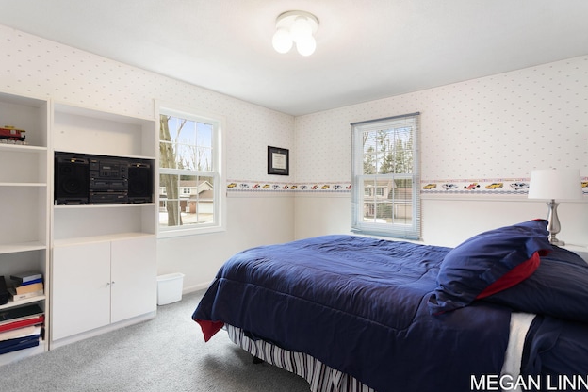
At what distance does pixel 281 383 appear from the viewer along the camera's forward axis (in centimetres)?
190

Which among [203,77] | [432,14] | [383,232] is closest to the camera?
[432,14]

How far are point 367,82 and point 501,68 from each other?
1.30 meters

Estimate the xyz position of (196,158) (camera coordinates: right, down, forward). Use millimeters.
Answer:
(-1213, -464, 3798)

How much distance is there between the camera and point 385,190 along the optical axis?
4.06 meters

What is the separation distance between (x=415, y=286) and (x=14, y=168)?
3027mm

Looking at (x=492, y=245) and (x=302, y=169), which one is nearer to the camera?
(x=492, y=245)

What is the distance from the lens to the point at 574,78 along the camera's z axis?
2779mm

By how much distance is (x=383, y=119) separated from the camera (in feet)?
13.0

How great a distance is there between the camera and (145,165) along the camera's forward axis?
289cm

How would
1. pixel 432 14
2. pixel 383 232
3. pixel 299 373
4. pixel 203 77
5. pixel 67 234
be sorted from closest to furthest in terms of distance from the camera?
pixel 299 373 → pixel 432 14 → pixel 67 234 → pixel 203 77 → pixel 383 232

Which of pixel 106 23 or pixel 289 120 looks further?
pixel 289 120

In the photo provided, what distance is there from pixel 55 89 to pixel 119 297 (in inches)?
73.4

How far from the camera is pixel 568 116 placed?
2814 mm

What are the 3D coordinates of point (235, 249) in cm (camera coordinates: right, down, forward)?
(-79, 72, 412)

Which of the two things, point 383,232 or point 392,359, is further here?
point 383,232

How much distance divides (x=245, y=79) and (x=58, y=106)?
1.74m

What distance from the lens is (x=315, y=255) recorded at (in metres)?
2.25

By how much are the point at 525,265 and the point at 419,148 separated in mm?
2655

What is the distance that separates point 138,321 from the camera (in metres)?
2.78

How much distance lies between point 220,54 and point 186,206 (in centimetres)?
181

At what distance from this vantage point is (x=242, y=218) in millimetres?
4212

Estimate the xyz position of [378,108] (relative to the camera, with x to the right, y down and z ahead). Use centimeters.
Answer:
(113, -116, 406)
